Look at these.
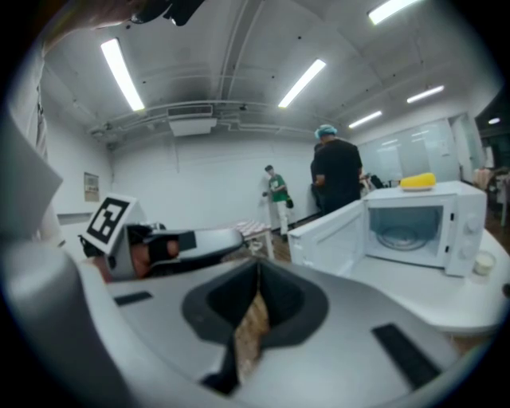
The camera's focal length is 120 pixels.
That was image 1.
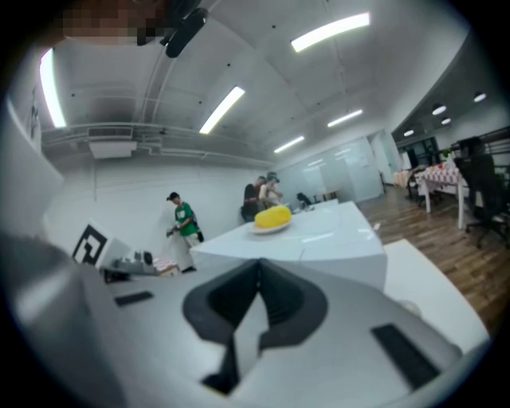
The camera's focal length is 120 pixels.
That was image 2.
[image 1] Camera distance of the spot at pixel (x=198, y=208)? 2.68 meters
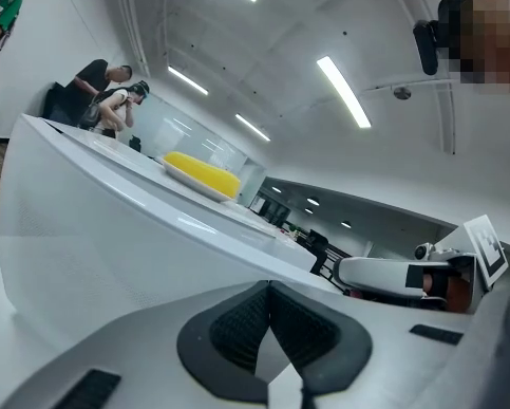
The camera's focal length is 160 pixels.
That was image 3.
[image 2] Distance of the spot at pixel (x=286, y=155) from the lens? 5.62 meters
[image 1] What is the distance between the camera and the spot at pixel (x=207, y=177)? 2.77 meters
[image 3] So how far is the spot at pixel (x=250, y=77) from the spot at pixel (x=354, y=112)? 3.03 meters
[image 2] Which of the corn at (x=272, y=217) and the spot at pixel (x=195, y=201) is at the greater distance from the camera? The spot at pixel (x=195, y=201)
